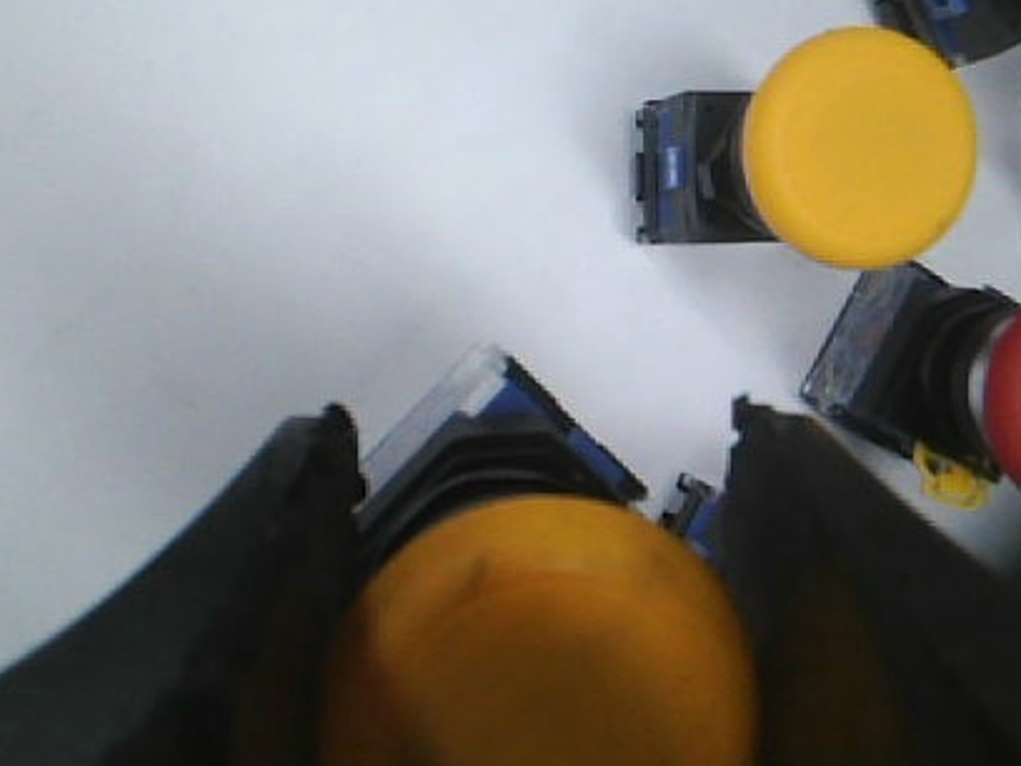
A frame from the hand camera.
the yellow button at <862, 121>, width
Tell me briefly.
Probably around 3.7 cm.
